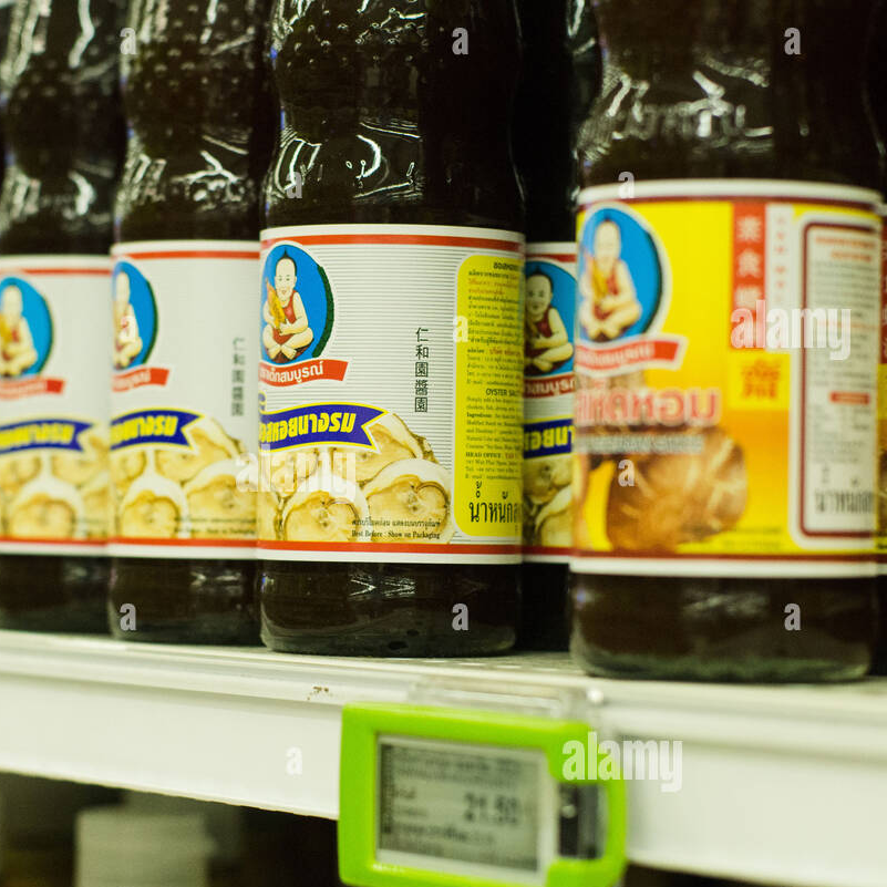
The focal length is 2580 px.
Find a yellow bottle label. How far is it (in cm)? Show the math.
Pixel: (725, 379)
Edges: (722, 575), (731, 181)
Span in pixels = √((731 - 722)² + (575 - 181)²) = 394 px
True span ≈ 9.3 cm
Distance from the camera = focal length × true span / span in pixels = 2580 × 9.3 / 394 = 60.9 cm
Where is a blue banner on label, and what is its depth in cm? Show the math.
Pixel: (319, 426)
Edges: (261, 432), (383, 413)
Span in pixels = √((383 - 261)² + (432 - 413)²) = 123 px
True span ≈ 3.3 cm
Distance from the camera = focal length × true span / span in pixels = 2580 × 3.3 / 123 = 69.2 cm
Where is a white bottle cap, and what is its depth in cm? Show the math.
Pixel: (141, 857)
Edges: (75, 854), (205, 864)
Span in pixels = √((205 - 75)² + (864 - 854)²) = 130 px
True span ≈ 4.0 cm
Distance from the camera = focal length × true span / span in pixels = 2580 × 4.0 / 130 = 79.4 cm
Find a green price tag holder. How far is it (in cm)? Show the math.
Pixel: (435, 794)
Edges: (340, 763), (622, 864)
Span in pixels = √((622 - 340)² + (864 - 763)²) = 300 px
True span ≈ 7.0 cm
Distance from the camera = focal length × true span / span in pixels = 2580 × 7.0 / 300 = 60.2 cm
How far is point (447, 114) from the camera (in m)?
0.70
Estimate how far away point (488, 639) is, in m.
0.69
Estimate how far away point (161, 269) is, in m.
0.74
